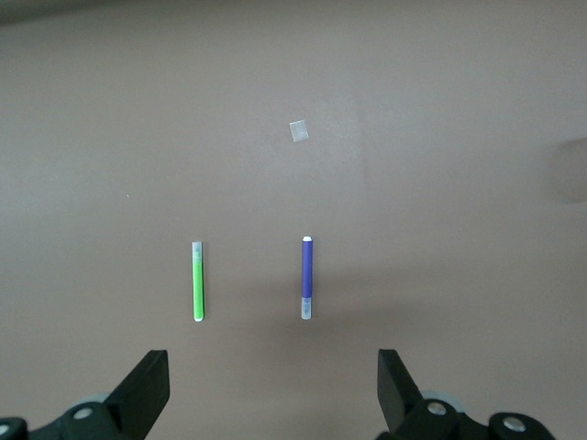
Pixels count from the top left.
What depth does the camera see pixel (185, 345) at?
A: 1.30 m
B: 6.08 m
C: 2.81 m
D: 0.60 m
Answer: D: 0.60 m
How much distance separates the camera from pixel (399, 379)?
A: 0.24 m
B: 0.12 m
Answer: B: 0.12 m
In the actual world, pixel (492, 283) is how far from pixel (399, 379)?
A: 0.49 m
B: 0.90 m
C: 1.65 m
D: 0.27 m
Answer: A: 0.49 m
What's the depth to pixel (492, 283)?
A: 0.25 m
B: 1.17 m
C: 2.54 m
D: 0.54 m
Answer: D: 0.54 m
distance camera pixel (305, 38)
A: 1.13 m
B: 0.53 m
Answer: B: 0.53 m
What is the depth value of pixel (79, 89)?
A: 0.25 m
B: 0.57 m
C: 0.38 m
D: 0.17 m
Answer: B: 0.57 m
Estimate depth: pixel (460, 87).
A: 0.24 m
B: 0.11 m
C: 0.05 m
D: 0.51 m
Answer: D: 0.51 m
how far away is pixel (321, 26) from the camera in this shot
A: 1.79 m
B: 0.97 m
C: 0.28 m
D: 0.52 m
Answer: D: 0.52 m
